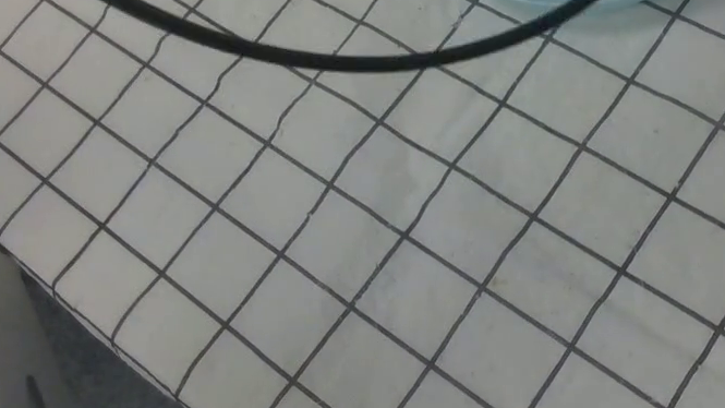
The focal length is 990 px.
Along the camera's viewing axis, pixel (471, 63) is 48.4 cm out.
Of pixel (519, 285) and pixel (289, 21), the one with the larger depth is pixel (289, 21).
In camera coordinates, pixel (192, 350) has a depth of 48.3 cm.
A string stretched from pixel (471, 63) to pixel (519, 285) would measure 11.9 cm.
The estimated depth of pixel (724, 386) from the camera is 38.1 cm.
